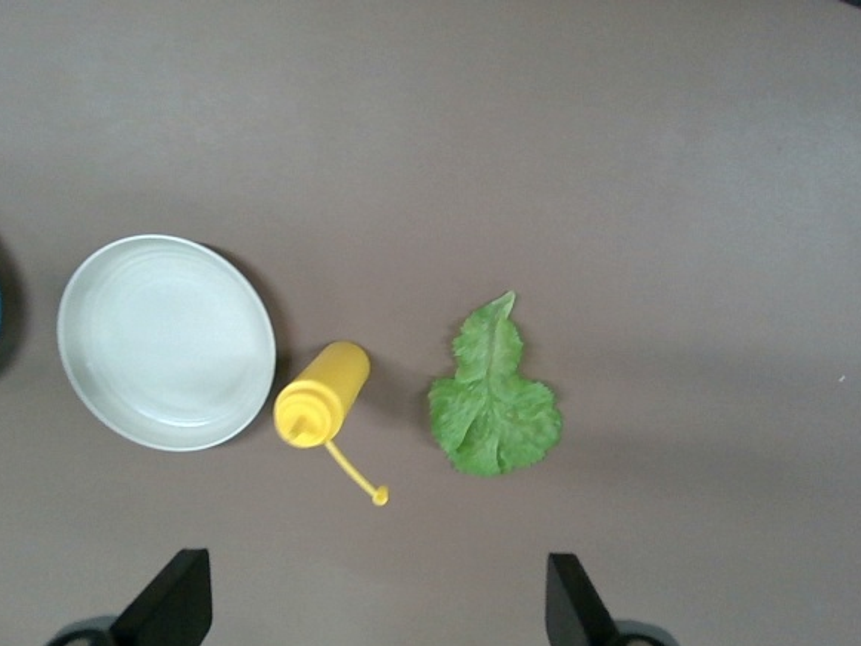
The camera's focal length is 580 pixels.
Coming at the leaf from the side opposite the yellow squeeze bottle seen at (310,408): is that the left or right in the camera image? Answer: right
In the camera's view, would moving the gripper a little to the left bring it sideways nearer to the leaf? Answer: no
